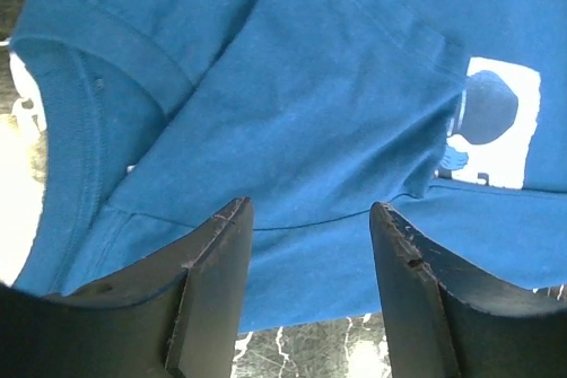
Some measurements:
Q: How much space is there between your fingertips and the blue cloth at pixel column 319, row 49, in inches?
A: 5.8 in
